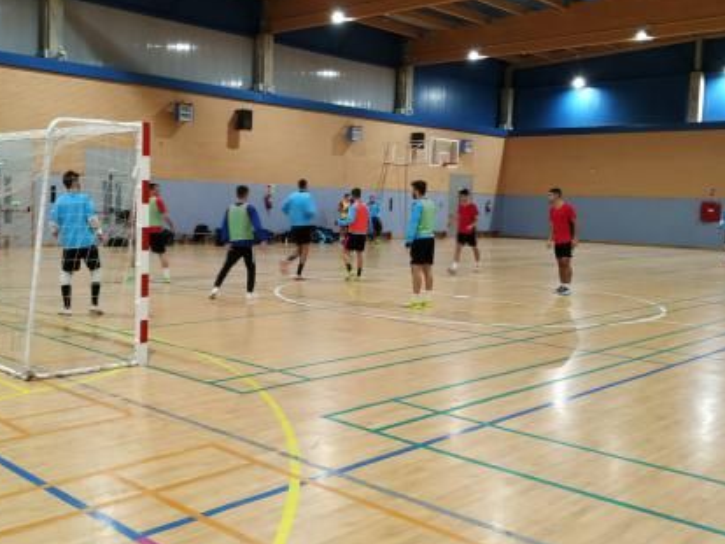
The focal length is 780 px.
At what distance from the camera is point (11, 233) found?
2018cm

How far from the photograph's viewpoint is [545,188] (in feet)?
125

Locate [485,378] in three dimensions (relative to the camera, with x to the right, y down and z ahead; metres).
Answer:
(1.18, 1.03, 7.68)

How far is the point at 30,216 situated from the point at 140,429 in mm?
16508

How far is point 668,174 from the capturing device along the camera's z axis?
3427cm

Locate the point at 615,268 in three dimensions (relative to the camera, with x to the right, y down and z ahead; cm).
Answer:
(693, -10, 2211)

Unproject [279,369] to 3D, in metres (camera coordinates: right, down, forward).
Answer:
(-0.82, 0.96, 7.65)

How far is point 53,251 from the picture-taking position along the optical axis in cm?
2050

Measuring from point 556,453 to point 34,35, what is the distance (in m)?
21.6

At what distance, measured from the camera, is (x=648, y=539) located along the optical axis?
163 inches

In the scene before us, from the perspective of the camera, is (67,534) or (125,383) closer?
(67,534)

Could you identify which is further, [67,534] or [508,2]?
[508,2]

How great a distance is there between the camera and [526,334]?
10.3 m

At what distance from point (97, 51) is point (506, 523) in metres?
22.8

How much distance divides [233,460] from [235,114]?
2345 cm

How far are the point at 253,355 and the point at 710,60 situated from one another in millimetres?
31248

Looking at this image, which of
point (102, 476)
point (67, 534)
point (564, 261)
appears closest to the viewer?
point (67, 534)

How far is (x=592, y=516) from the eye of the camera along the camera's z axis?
4407mm

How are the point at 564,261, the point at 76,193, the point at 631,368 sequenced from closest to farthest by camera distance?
the point at 631,368 < the point at 76,193 < the point at 564,261

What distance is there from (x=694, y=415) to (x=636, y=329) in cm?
457

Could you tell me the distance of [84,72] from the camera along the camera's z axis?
22.8 m

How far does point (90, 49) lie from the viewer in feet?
76.9

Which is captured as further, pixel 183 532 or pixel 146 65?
pixel 146 65
